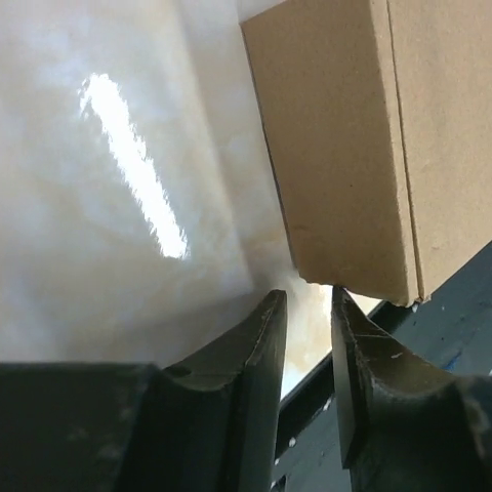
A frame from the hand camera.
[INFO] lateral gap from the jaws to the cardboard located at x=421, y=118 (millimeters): right by 32
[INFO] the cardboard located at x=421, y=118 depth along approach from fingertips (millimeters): 16
